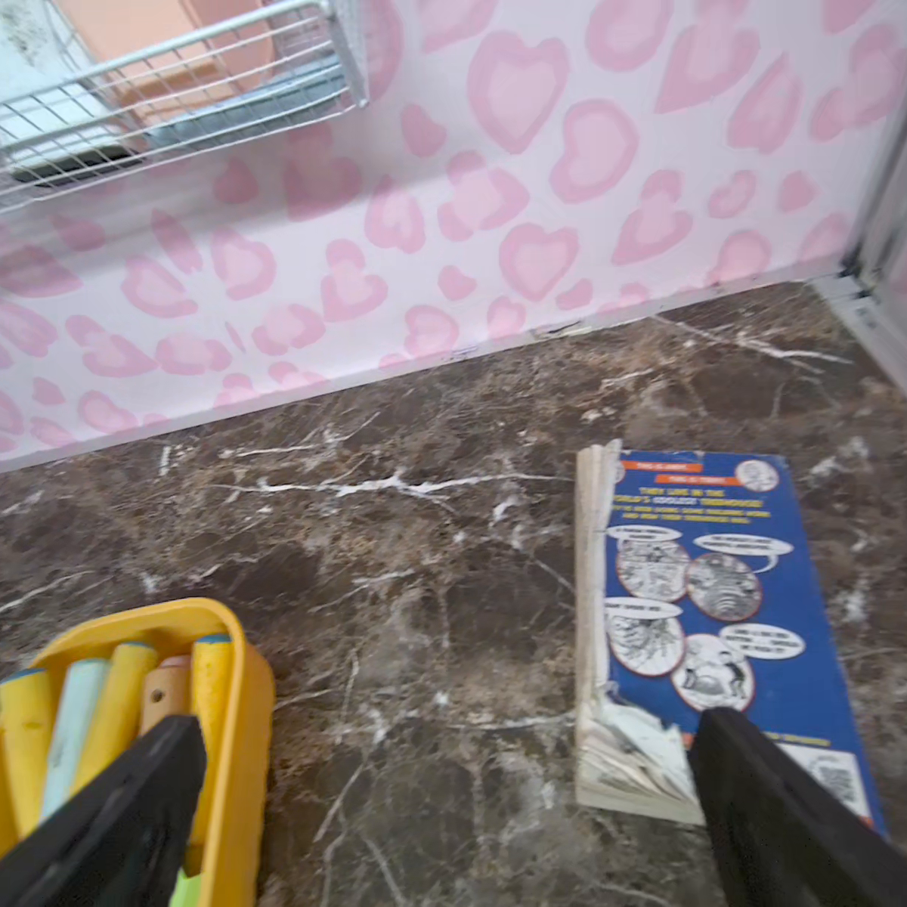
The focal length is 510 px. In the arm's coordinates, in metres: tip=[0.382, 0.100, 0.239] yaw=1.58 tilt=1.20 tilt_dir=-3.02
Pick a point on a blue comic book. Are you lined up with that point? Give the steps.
Blue comic book: pixel (716, 611)
Going straight down, the gripper lands at: (562, 866)
Offset right in the picture ≈ 0.103 m
Offset up in the picture ≈ 0.103 m
Picture right, in the arm's axes = (cos(yaw), sin(yaw)) = (cos(1.58), sin(1.58)) = (-0.009, 1.000)
Picture up, in the arm's axes = (-sin(yaw), cos(yaw)) = (-1.000, -0.009)
Move = offset right × picture right + offset up × picture up = 0.103 × (-0.009, 1.000) + 0.103 × (-1.000, -0.009) = (-0.104, 0.102) m
Target = tip + move = (0.382, 0.100) + (-0.104, 0.102) = (0.278, 0.202) m
Distance to move = √((-0.104)² + 0.102²) = 0.146 m
Lined up (within 0.02 m)? 0.146 ≥ 0.02, so no
